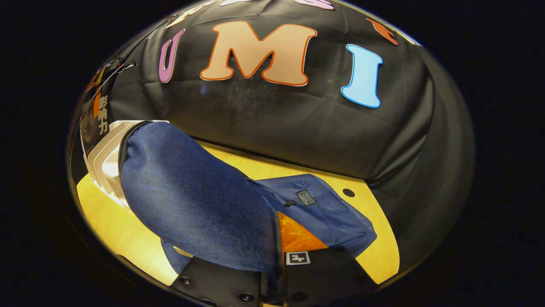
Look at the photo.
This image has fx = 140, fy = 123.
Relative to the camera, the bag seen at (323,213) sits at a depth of 0.21 metres.
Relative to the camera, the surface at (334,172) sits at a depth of 0.58 metres.
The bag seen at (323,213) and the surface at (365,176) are 0.53 metres apart.
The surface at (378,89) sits 0.35 metres from the camera.
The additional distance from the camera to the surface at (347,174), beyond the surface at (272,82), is 0.17 metres.
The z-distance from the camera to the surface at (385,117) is 0.41 metres.
